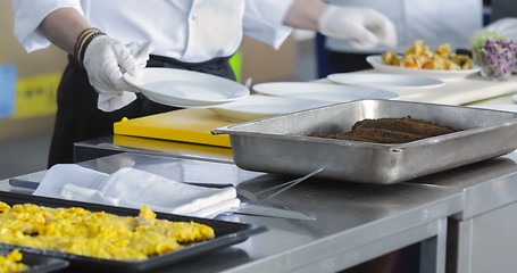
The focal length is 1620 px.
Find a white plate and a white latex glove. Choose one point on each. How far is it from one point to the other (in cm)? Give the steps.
White plate: pixel (323, 91), depth ≈ 318.7 cm
White latex glove: pixel (358, 26), depth ≈ 356.2 cm
Difference across the image ≈ 17.9 cm
Depth difference = 356.2 - 318.7 = 37.5 cm
Distance = sqrt(difference across the image^2 + depth difference^2) = sqrt(17.9^2 + 37.5^2) = 41.6 cm
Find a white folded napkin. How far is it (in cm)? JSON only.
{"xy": [136, 191], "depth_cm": 239.2}
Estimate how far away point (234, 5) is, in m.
3.37
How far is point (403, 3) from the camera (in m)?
4.34
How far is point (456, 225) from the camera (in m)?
2.50
